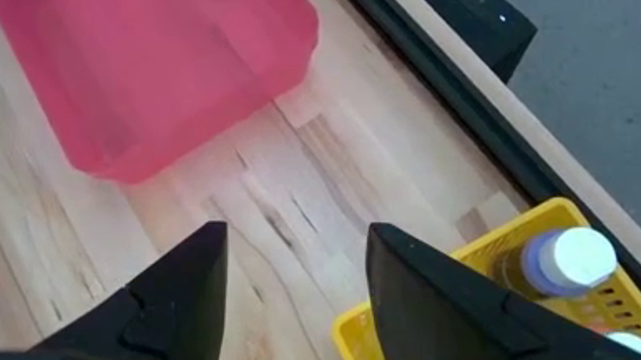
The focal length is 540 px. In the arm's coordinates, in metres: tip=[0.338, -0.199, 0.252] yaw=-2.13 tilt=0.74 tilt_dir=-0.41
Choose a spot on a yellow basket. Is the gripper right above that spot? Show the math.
Yellow basket: at (615, 307)
Going straight down, the gripper lands at: (319, 325)
Offset right in the picture ~ 0.167 m
Offset up in the picture ~ 0.007 m
Picture right, in the arm's axes = (cos(yaw), sin(yaw)) = (cos(-2.13), sin(-2.13)) = (-0.531, -0.848)
Picture up, in the arm's axes = (-sin(yaw), cos(yaw)) = (0.848, -0.531)
Move = offset right * picture right + offset up * picture up = 0.167 * (-0.531, -0.848) + 0.007 * (0.848, -0.531) = (-0.083, -0.145) m
Goal = tip + move = (0.338, -0.199) + (-0.083, -0.145) = (0.255, -0.344) m
Distance to move = sqrt((-0.083)**2 + (-0.145)**2) = 0.167 m
Lined up (within 0.02 m)? 0.167 >= 0.02, so no
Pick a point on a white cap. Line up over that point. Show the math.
White cap: at (577, 256)
Going straight down, the gripper lands at: (319, 325)
Offset right in the picture ~ 0.122 m
Offset up in the picture ~ 0.024 m
Picture right, in the arm's axes = (cos(yaw), sin(yaw)) = (cos(-2.13), sin(-2.13)) = (-0.531, -0.848)
Picture up, in the arm's axes = (-sin(yaw), cos(yaw)) = (0.848, -0.531)
Move = offset right * picture right + offset up * picture up = 0.122 * (-0.531, -0.848) + 0.024 * (0.848, -0.531) = (-0.044, -0.116) m
Goal = tip + move = (0.338, -0.199) + (-0.044, -0.116) = (0.294, -0.315) m
Distance to move = sqrt((-0.044)**2 + (-0.116)**2) = 0.124 m
Lined up before the move (within 0.02 m)? 0.124 >= 0.02, so no
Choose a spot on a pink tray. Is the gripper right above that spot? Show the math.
Pink tray: at (153, 10)
Going straight down, the gripper lands at: (319, 325)
Offset right in the picture ~ -0.127 m
Offset up in the picture ~ 0.251 m
Picture right, in the arm's axes = (cos(yaw), sin(yaw)) = (cos(-2.13), sin(-2.13)) = (-0.531, -0.848)
Picture up, in the arm's axes = (-sin(yaw), cos(yaw)) = (0.848, -0.531)
Move = offset right * picture right + offset up * picture up = -0.127 * (-0.531, -0.848) + 0.251 * (0.848, -0.531) = (0.280, -0.026) m
Goal = tip + move = (0.338, -0.199) + (0.280, -0.026) = (0.618, -0.225) m
Distance to move = sqrt(0.280**2 + (-0.026)**2) = 0.281 m
Lined up (within 0.02 m)? 0.281 >= 0.02, so no
